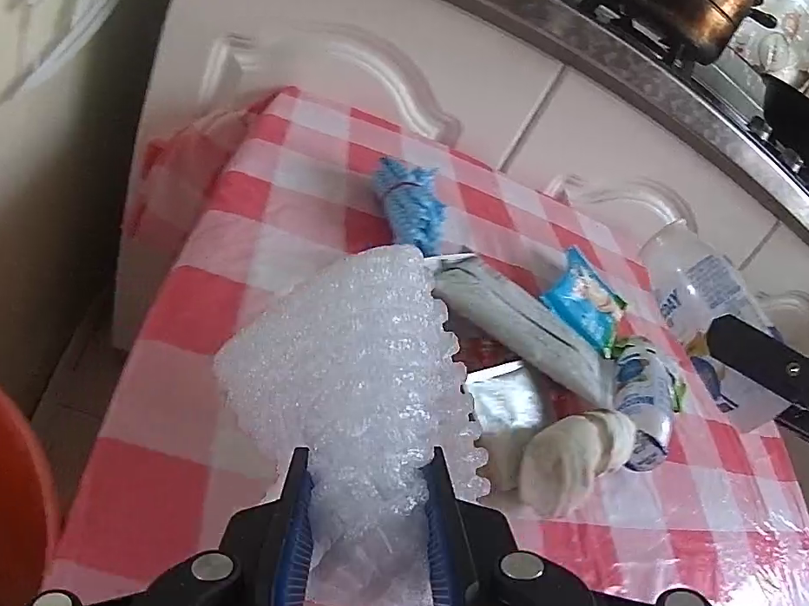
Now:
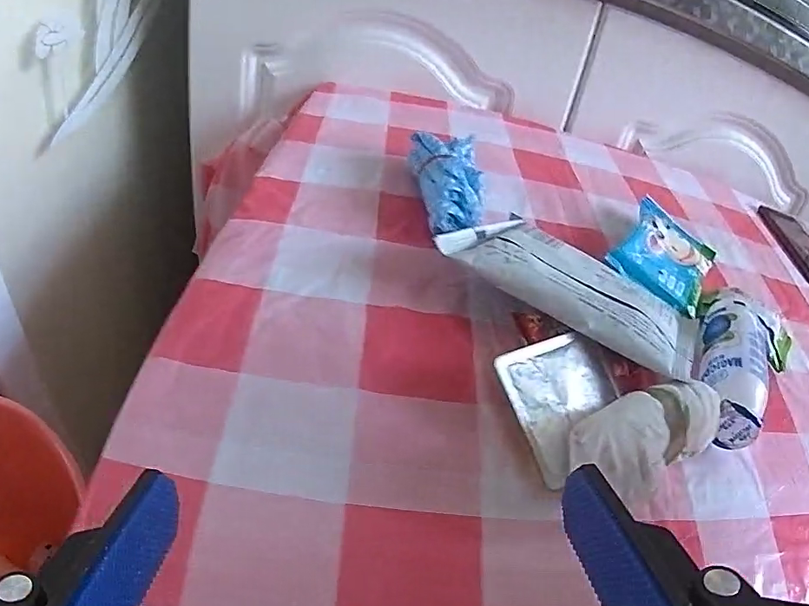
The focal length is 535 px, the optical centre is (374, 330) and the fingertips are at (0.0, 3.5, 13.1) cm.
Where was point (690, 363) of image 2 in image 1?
[611, 397]
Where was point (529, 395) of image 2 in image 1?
[488, 410]
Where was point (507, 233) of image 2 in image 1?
[465, 264]
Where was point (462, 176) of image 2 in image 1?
[429, 206]
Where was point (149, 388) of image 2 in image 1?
[144, 370]
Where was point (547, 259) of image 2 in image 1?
[499, 293]
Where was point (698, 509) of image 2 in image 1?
[611, 518]
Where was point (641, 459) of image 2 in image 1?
[583, 473]
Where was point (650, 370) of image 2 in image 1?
[583, 399]
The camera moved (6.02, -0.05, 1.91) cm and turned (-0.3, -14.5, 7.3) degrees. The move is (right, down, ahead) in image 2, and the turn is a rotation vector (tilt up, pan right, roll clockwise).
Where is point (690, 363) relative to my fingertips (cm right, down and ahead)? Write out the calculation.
Match in image 1: (611, 397)
Lens distortion: too large to triangulate
Estimated depth ≈ 24.4 cm
Right of the camera ≈ 16.5 cm
Down from the camera ≈ 1.7 cm
Offset = (right, down, depth) − fingertips = (16.5, 1.7, 24.4) − (0.0, 3.5, 13.1) = (16.5, -1.8, 11.3) cm
Would the fingertips close on that exact spot? no
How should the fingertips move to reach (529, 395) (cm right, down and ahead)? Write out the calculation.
Match in image 1: (488, 410)
Lens distortion: small
With the camera's turn undone = (488, 410) rotated by (0.3, 14.5, -7.3) degrees = (651, 389)
Disparity in x = 651 − 529 = 122 px
Pixels from centre = 651 − 374 = 277 px
Depth = (focal length × move right − pixels from centre × move ahead) / disparity = (535 × 6.02 − 277 × 1.91) / 122 = (3220.7 − 529.07) / 122 = 2691.63 / 122 = 22.1 cm
Right of the camera ≈ 6.6 cm
Down from the camera ≈ 2.8 cm
Offset = (right, down, depth) − fingertips = (6.6, 2.8, 22.1) − (0.0, 3.5, 13.1) = (6.6, -0.7, 9.0) cm
Would the fingertips close on that exact spot? no
